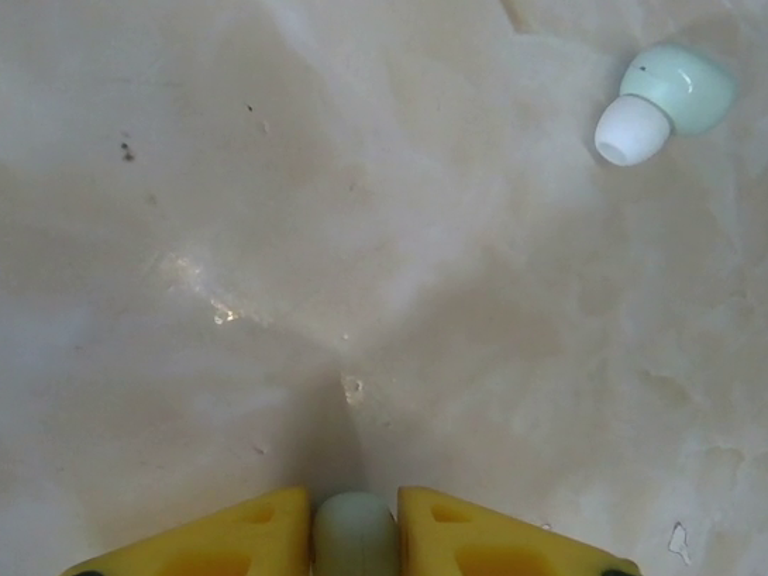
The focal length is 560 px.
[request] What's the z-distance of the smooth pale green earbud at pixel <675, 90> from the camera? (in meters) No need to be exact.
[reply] roughly 0.10m
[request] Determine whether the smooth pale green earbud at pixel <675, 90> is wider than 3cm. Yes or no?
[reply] no
